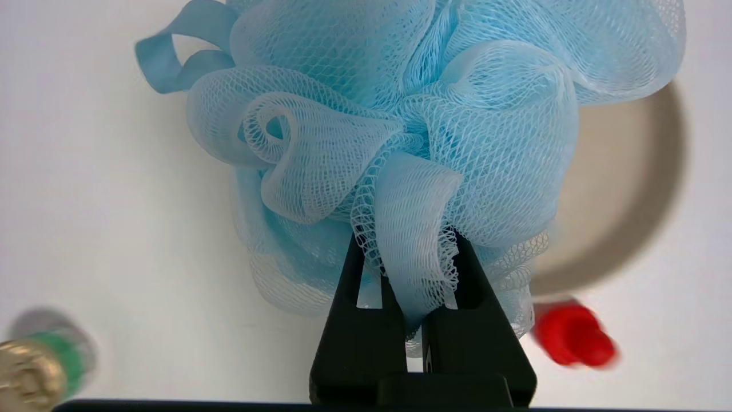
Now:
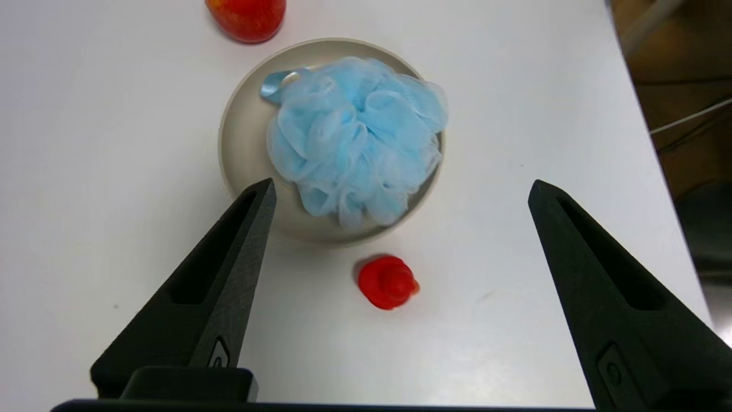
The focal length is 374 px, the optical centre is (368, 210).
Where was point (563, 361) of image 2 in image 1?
out of view
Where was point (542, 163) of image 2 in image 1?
out of view
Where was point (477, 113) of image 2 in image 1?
[711, 110]
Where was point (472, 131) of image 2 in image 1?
[698, 136]
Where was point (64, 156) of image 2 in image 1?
[175, 138]
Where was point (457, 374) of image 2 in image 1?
out of view
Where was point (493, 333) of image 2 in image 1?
[680, 394]
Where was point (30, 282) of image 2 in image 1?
[159, 288]
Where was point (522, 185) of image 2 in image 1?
out of view
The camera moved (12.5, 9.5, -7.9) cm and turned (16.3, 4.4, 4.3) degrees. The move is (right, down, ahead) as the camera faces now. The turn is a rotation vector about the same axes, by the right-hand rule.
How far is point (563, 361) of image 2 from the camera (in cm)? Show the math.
In image 1: out of view, so can't triangulate
Estimated depth ≈ 33.7 cm
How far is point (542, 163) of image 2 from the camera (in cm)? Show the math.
In image 1: out of view, so can't triangulate
Estimated depth ≈ 38.8 cm
